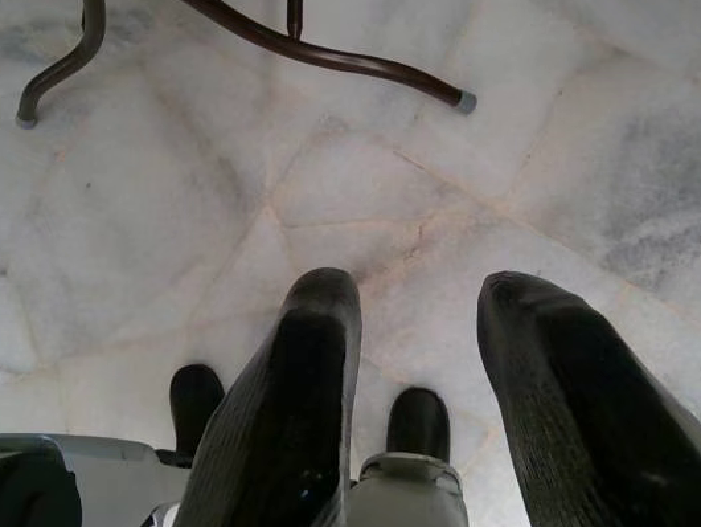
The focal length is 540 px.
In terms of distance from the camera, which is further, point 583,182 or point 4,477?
point 583,182

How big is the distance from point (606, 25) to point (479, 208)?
296mm

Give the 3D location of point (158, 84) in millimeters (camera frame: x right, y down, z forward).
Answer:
(-280, -261, 764)

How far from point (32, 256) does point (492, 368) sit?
81.3 cm

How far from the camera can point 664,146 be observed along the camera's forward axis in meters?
0.655

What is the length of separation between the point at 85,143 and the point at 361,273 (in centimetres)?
45.3

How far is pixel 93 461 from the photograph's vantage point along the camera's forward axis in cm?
38.3

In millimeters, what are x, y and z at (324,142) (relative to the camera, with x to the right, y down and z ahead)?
(-35, -162, 711)

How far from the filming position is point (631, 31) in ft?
2.249

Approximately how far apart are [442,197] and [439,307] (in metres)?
0.139

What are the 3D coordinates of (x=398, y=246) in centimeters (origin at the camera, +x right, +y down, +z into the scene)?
(6.1, -2.1, 67.6)

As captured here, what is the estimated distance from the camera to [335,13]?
739 millimetres

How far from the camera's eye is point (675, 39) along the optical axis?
0.677 meters

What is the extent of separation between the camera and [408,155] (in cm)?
69.2

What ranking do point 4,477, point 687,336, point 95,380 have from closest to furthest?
point 4,477, point 687,336, point 95,380

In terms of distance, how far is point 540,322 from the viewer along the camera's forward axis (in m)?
0.076

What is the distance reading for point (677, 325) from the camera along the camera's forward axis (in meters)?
0.620

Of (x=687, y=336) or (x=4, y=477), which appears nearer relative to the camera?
(x=4, y=477)

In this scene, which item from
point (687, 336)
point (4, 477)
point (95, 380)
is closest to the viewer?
point (4, 477)

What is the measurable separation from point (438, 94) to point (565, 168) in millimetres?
183

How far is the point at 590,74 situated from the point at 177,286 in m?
0.605

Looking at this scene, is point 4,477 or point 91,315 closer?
point 4,477

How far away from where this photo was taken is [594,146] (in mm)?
666
